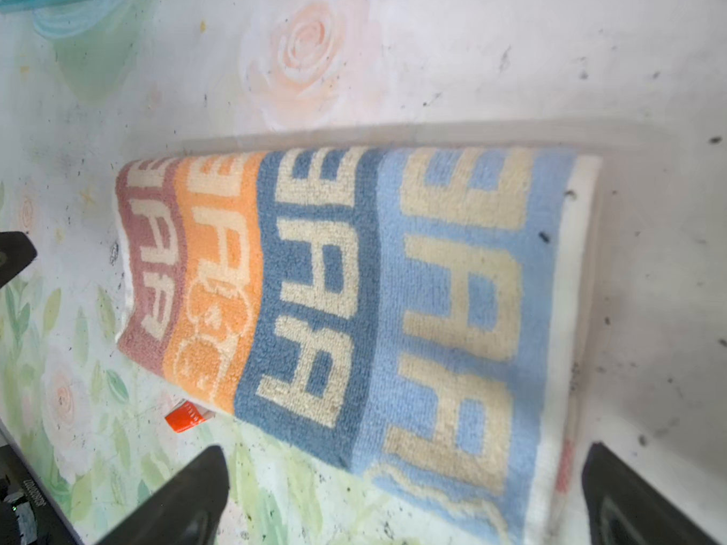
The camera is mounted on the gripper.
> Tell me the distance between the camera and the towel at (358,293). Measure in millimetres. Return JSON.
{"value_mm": 136}
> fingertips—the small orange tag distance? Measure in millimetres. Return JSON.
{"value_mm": 182}
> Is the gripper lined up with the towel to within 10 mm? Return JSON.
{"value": false}
